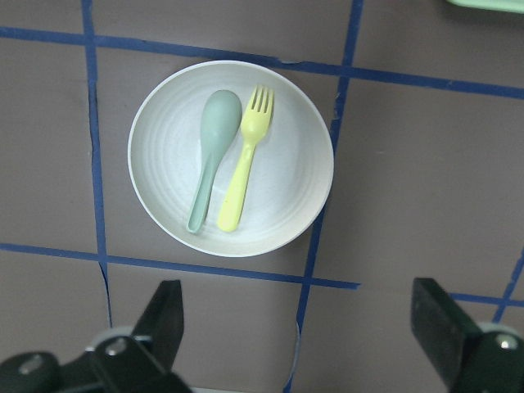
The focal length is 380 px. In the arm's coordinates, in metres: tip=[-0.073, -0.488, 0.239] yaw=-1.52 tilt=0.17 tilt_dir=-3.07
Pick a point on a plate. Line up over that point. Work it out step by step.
Plate: at (291, 169)
Going straight down, the gripper lands at: (284, 144)
Gap right in the picture: about 0.009 m
Gap up in the picture: about -0.027 m
Picture right, in the arm's axes = (cos(yaw), sin(yaw)) = (cos(-1.52), sin(-1.52)) = (0.051, -0.999)
Picture up, in the arm's axes = (-sin(yaw), cos(yaw)) = (0.999, 0.051)
Move = gap right * picture right + gap up * picture up = 0.009 * (0.051, -0.999) + (-0.027) * (0.999, 0.051) = (-0.027, -0.010) m
New position = tip + move = (-0.073, -0.488) + (-0.027, -0.010) = (-0.100, -0.498) m
Length of the move = sqrt((-0.027)^2 + (-0.010)^2) = 0.029 m
Lined up before moving (within 0.02 m)? 0.029 >= 0.02, so no
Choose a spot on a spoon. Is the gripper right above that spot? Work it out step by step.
Spoon: at (223, 108)
Going straight down, the gripper lands at: (284, 144)
Gap right in the picture: about -0.058 m
Gap up in the picture: about 0.039 m
Picture right, in the arm's axes = (cos(yaw), sin(yaw)) = (cos(-1.52), sin(-1.52)) = (0.051, -0.999)
Picture up, in the arm's axes = (-sin(yaw), cos(yaw)) = (0.999, 0.051)
Move = gap right * picture right + gap up * picture up = -0.058 * (0.051, -0.999) + 0.039 * (0.999, 0.051) = (0.036, 0.060) m
New position = tip + move = (-0.073, -0.488) + (0.036, 0.060) = (-0.037, -0.428) m
Length of the move = sqrt(0.036^2 + 0.060^2) = 0.070 m
Lined up (within 0.02 m)? 0.070 >= 0.02, so no
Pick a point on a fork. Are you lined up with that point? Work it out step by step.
Fork: at (255, 122)
Going straight down, the gripper lands at: (284, 144)
Gap right in the picture: about -0.027 m
Gap up in the picture: about 0.025 m
Picture right, in the arm's axes = (cos(yaw), sin(yaw)) = (cos(-1.52), sin(-1.52)) = (0.051, -0.999)
Picture up, in the arm's axes = (-sin(yaw), cos(yaw)) = (0.999, 0.051)
Move = gap right * picture right + gap up * picture up = -0.027 * (0.051, -0.999) + 0.025 * (0.999, 0.051) = (0.024, 0.028) m
New position = tip + move = (-0.073, -0.488) + (0.024, 0.028) = (-0.049, -0.460) m
Length of the move = sqrt(0.024^2 + 0.028^2) = 0.037 m
Lined up (within 0.02 m)? 0.037 >= 0.02, so no
